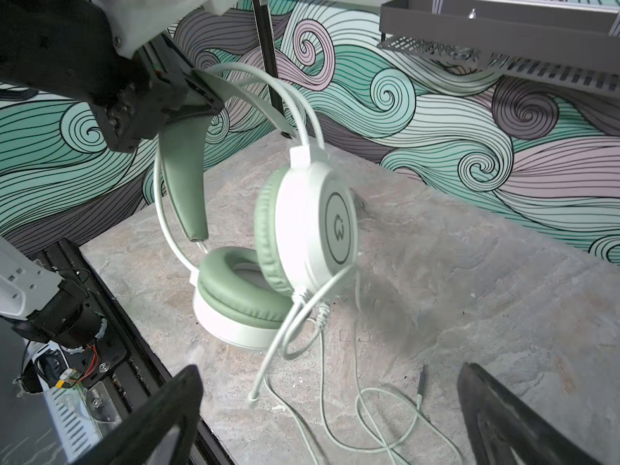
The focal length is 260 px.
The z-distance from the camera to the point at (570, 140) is 47.5 cm.
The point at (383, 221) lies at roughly 65.6 cm from the camera.
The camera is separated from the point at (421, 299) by 51.2 cm.
